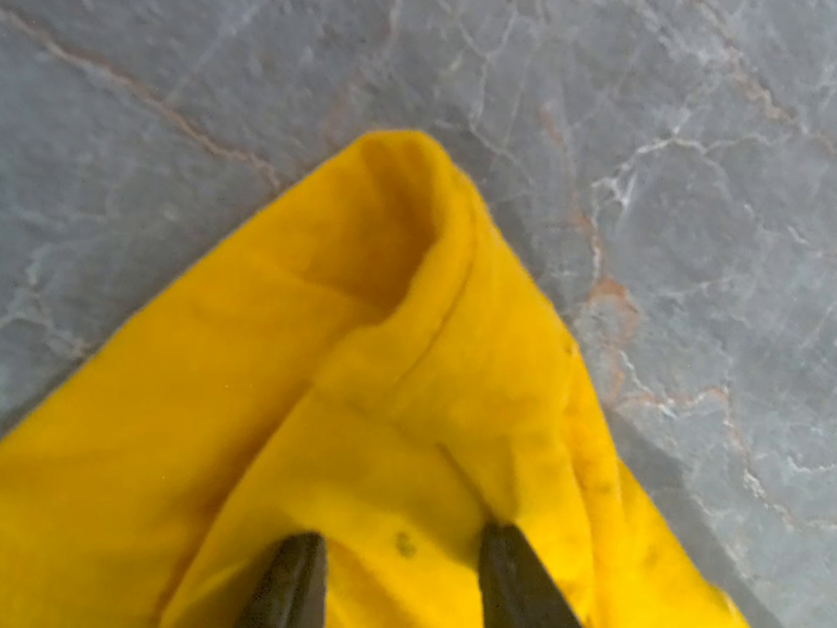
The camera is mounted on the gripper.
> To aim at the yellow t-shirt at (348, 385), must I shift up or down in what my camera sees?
up
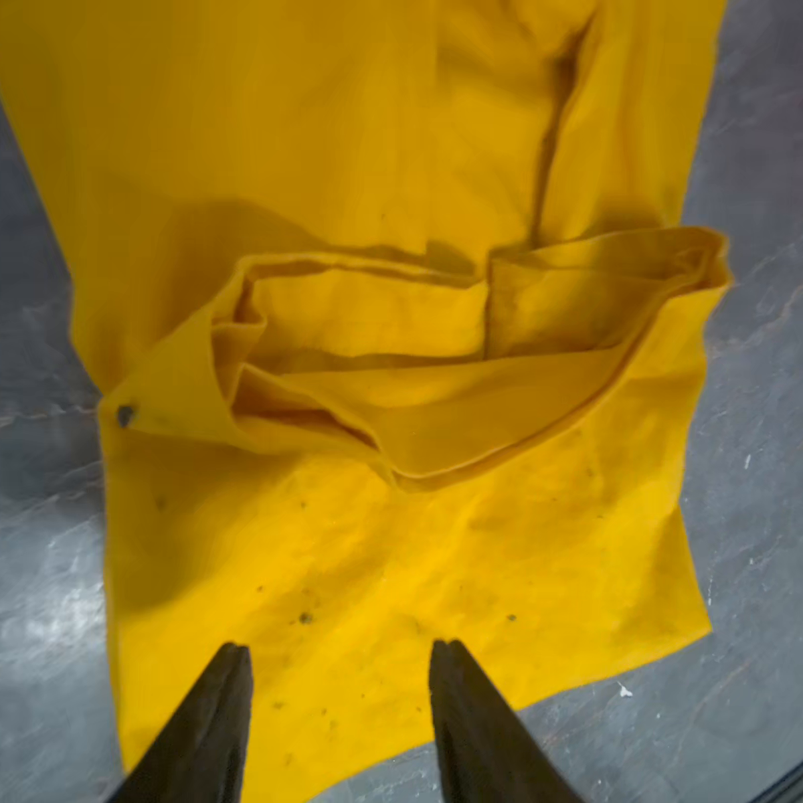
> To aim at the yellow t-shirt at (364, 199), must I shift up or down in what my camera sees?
up
